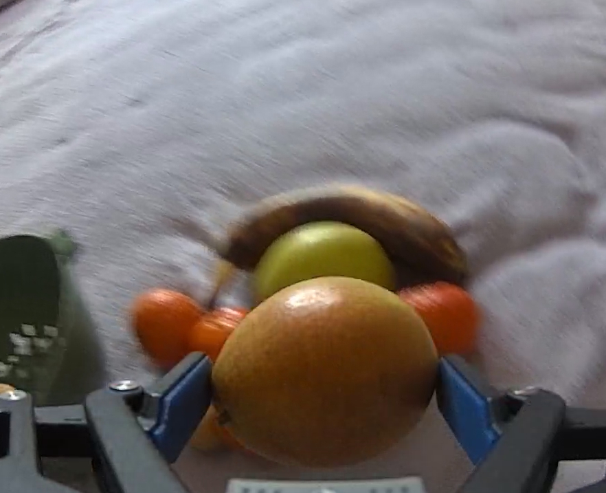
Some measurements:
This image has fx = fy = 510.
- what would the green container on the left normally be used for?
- holding or storing things
- The big reddish-yellow apple near (324, 370) vs the point at (372, 163), which is nearer the lens?
- The nearer one is the big reddish-yellow apple near (324, 370).
- Depth check: is the green apple near (322, 256) in front of the point at (323, 375) from the camera's point of view?
- no
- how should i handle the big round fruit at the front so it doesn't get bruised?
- grip it gently around its sides and don't squeeze hard
- Taking depth into account, what's the distance between the point at (323, 375) and the green apple near (322, 256)?
- The distance is about 0.146 m.
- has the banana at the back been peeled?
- no, it's still in its skin, which has gone quite brown.
